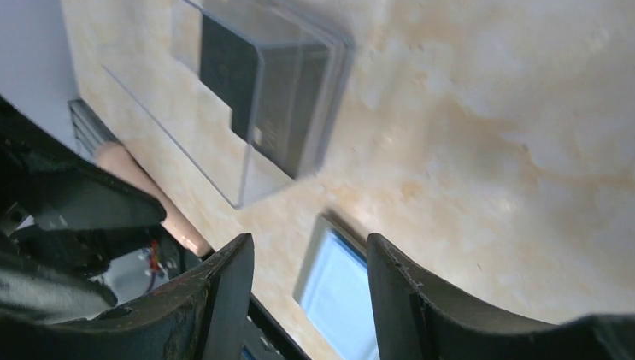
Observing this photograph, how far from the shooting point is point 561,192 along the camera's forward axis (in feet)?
0.475

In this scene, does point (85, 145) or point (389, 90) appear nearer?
point (389, 90)

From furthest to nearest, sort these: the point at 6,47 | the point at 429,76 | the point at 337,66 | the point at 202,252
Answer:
the point at 6,47 > the point at 202,252 > the point at 337,66 > the point at 429,76

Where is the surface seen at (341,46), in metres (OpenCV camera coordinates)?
(0.013, -0.072, 0.201)

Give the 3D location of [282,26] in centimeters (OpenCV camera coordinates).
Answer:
(-2.1, -9.4, 22.8)

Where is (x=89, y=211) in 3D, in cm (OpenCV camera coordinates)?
(-11.1, 1.5, 17.8)

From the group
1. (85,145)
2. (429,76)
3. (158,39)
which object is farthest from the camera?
(85,145)

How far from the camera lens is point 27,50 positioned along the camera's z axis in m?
0.581

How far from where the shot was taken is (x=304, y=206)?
0.874 feet

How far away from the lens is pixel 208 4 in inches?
10.88

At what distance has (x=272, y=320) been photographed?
0.366 meters

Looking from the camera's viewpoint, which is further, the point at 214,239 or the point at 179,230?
the point at 179,230

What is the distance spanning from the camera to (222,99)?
30.1cm

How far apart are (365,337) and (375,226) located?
0.270 ft

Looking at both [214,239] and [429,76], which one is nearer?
[429,76]

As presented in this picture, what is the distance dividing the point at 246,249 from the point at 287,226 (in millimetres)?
162

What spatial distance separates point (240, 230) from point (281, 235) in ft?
0.210

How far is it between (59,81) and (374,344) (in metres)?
0.681

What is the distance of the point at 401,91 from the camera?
183mm

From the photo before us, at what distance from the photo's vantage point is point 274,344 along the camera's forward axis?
0.372 meters

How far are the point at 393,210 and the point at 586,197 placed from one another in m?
0.092

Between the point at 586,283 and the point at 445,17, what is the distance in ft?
0.409

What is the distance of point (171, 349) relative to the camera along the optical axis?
0.063 metres
